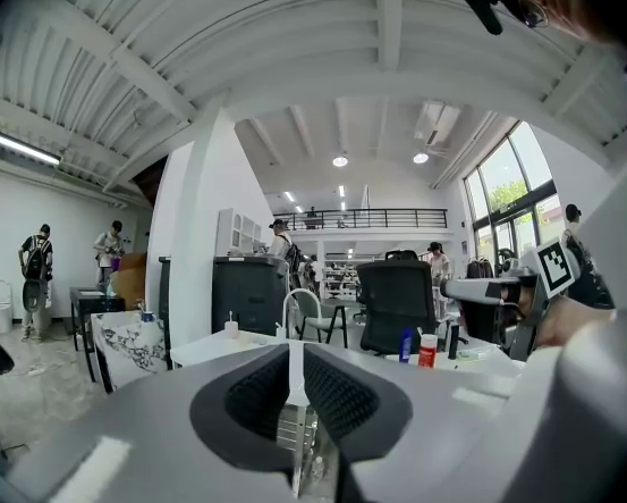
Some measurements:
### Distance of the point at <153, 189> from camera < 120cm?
no

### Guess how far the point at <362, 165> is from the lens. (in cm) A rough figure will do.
around 704cm

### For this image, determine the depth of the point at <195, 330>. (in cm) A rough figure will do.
around 96cm

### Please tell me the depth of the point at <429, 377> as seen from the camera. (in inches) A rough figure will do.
around 2in

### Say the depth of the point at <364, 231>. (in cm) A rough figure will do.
around 705cm

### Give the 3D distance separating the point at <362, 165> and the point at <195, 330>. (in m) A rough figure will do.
around 8.04m

